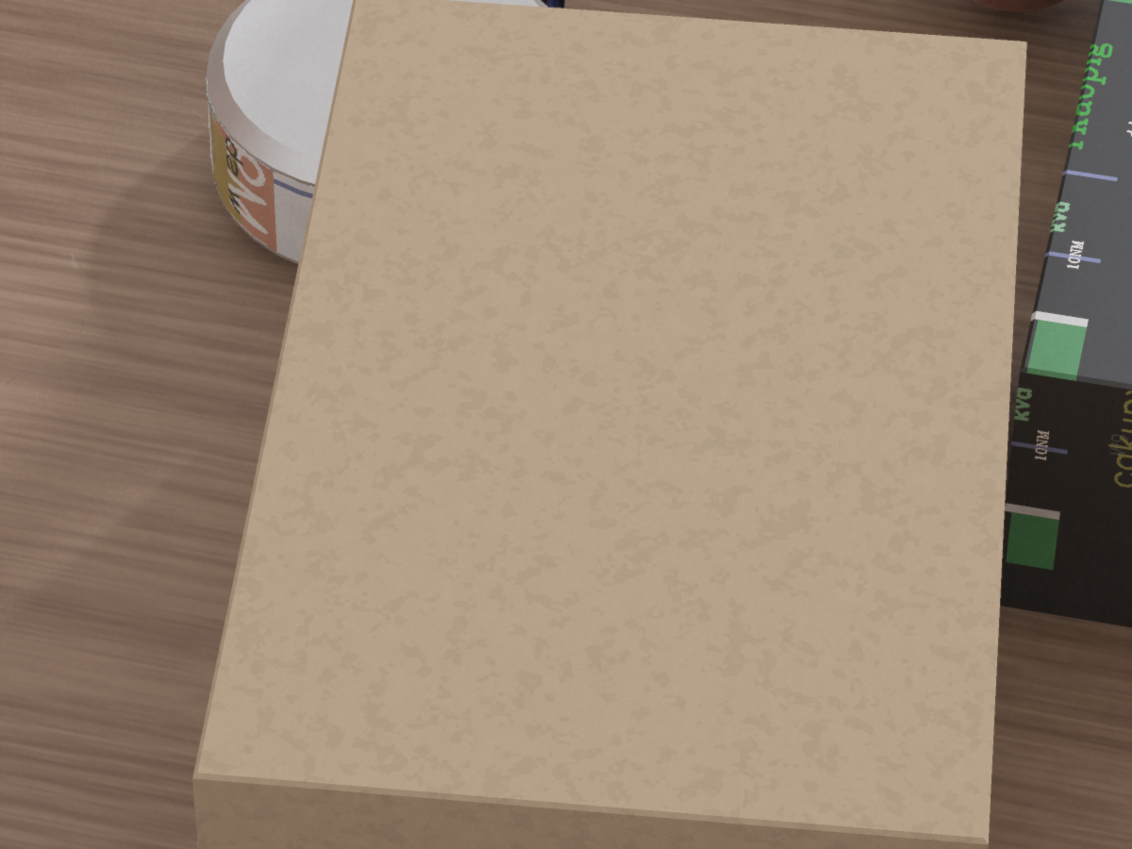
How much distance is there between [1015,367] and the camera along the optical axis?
1050 millimetres

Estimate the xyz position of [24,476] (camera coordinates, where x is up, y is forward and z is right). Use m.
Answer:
(-0.011, 1.023, -0.119)

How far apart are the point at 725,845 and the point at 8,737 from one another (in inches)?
7.80

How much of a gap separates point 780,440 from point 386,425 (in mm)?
76

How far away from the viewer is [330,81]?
3.489 ft

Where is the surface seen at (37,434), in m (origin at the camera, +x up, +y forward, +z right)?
(-0.002, 1.032, -0.117)

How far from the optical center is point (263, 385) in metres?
1.044

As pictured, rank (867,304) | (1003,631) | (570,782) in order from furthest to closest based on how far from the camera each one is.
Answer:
(1003,631), (867,304), (570,782)

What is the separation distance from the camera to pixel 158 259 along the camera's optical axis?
107.2 centimetres

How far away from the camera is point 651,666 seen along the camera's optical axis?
0.856 meters

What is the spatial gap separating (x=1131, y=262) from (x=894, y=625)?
0.458 feet

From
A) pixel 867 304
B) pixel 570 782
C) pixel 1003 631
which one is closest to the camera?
pixel 570 782

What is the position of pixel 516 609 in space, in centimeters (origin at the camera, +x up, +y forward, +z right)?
(-3.4, 86.6, -0.9)

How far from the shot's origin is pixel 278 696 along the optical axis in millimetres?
850

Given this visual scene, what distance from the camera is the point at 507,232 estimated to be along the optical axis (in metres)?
0.938

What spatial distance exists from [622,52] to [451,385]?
10.5cm

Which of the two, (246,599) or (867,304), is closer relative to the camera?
(246,599)

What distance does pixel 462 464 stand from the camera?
0.892 metres

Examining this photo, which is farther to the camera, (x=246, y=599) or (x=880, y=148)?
(x=880, y=148)

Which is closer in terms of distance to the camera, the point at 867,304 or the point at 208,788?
the point at 208,788

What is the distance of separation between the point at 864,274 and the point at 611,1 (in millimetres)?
226

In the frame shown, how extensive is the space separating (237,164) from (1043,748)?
0.765 ft

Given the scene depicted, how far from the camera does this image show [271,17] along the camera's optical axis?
107.9 cm
